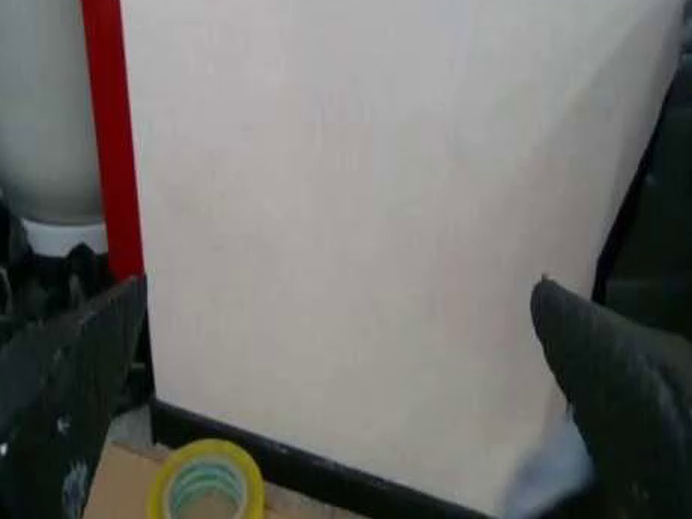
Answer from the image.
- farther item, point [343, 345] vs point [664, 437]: point [343, 345]
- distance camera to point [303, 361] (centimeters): 56.6
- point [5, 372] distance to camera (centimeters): 8.1
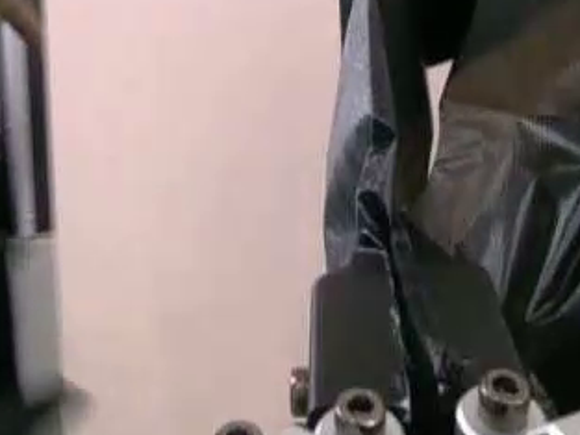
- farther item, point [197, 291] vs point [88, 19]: point [88, 19]
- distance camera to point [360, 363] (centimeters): 9.9
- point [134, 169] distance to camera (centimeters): 59.1
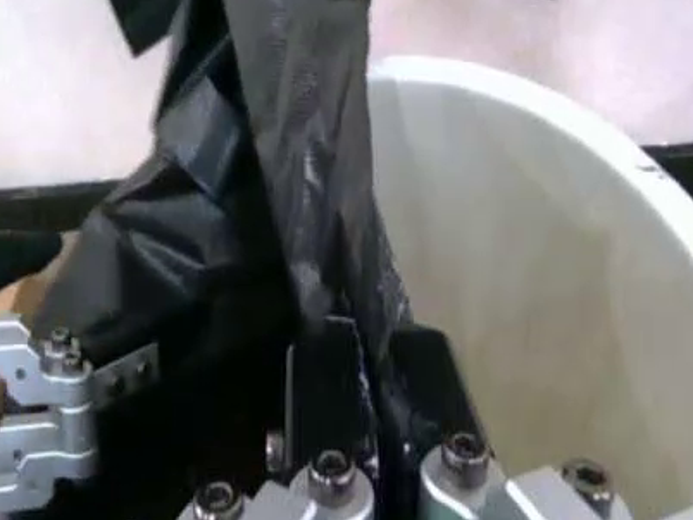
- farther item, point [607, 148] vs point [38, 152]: point [38, 152]
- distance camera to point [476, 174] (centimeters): 27.1
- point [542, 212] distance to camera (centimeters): 25.8
